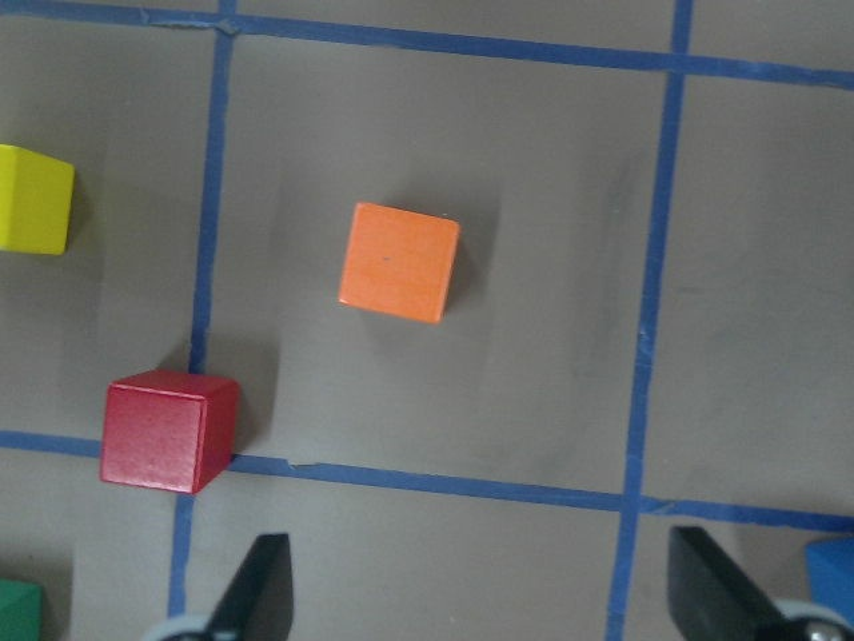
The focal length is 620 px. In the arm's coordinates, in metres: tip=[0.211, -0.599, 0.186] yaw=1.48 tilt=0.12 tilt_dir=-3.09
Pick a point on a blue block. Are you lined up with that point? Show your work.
Blue block: at (829, 557)
Going straight down, the gripper lands at: (458, 426)
Offset right in the picture ≈ 0.193 m
Offset up in the picture ≈ -0.071 m
Picture right, in the arm's axes = (cos(yaw), sin(yaw)) = (cos(1.48), sin(1.48)) = (0.091, 0.996)
Picture up, in the arm's axes = (-sin(yaw), cos(yaw)) = (-0.996, 0.091)
Move = offset right × picture right + offset up × picture up = 0.193 × (0.091, 0.996) + (-0.071) × (-0.996, 0.091) = (0.088, 0.186) m
New position = tip + move = (0.211, -0.599) + (0.088, 0.186) = (0.299, -0.413) m
Length of the move = √(0.088² + 0.186²) = 0.206 m
Lined up (within 0.02 m)? 0.206 ≥ 0.02, so no
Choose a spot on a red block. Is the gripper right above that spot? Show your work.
Red block: at (170, 421)
Going straight down, the gripper lands at: (458, 426)
Offset right in the picture ≈ -0.139 m
Offset up in the picture ≈ 0.013 m
Picture right, in the arm's axes = (cos(yaw), sin(yaw)) = (cos(1.48), sin(1.48)) = (0.091, 0.996)
Picture up, in the arm's axes = (-sin(yaw), cos(yaw)) = (-0.996, 0.091)
Move = offset right × picture right + offset up × picture up = -0.139 × (0.091, 0.996) + 0.013 × (-0.996, 0.091) = (-0.026, -0.137) m
New position = tip + move = (0.211, -0.599) + (-0.026, -0.137) = (0.185, -0.736) m
Length of the move = √((-0.026)² + (-0.137)²) = 0.139 m
Lined up (within 0.02 m)? 0.139 ≥ 0.02, so no
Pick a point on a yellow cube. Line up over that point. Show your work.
Yellow cube: at (36, 183)
Going straight down, the gripper lands at: (458, 426)
Offset right in the picture ≈ -0.209 m
Offset up in the picture ≈ 0.132 m
Picture right, in the arm's axes = (cos(yaw), sin(yaw)) = (cos(1.48), sin(1.48)) = (0.091, 0.996)
Picture up, in the arm's axes = (-sin(yaw), cos(yaw)) = (-0.996, 0.091)
Move = offset right × picture right + offset up × picture up = -0.209 × (0.091, 0.996) + 0.132 × (-0.996, 0.091) = (-0.150, -0.196) m
New position = tip + move = (0.211, -0.599) + (-0.150, -0.196) = (0.061, -0.795) m
Length of the move = √((-0.150)² + (-0.196)²) = 0.247 m
Already lined up (within 0.02 m)? 0.247 ≥ 0.02, so no
